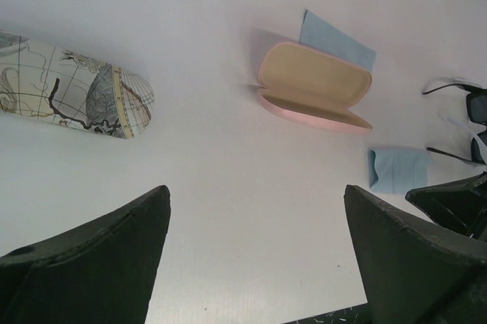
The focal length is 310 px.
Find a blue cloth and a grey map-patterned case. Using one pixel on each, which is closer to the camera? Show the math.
Blue cloth: at (322, 37), depth ≈ 42.6 cm
Grey map-patterned case: at (26, 78), depth ≈ 22.3 cm
Depths: 22.3 < 42.6
Closer to the camera: grey map-patterned case
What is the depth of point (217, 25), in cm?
34.8
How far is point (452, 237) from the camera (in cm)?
8.4
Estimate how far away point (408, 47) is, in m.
0.53
